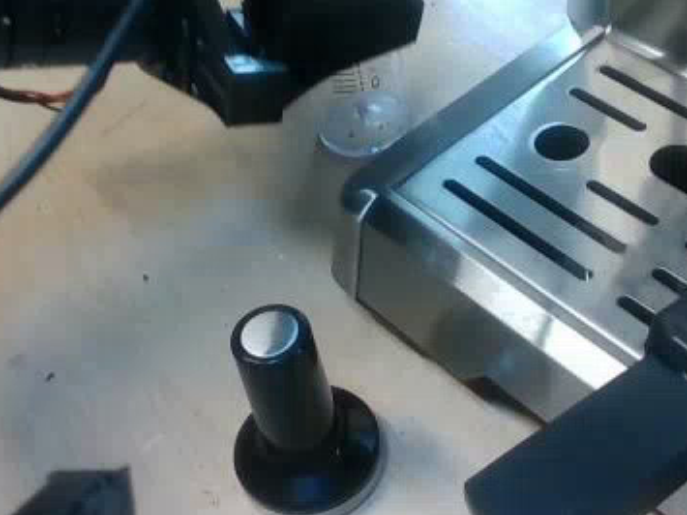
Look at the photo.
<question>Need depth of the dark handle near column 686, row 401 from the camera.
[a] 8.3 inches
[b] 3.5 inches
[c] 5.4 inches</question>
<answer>a</answer>
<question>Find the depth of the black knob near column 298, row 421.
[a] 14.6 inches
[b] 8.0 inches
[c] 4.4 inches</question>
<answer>a</answer>
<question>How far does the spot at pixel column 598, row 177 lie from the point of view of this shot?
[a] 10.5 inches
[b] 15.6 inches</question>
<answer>b</answer>
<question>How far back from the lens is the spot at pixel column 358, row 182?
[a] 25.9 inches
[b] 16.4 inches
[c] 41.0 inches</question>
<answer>b</answer>
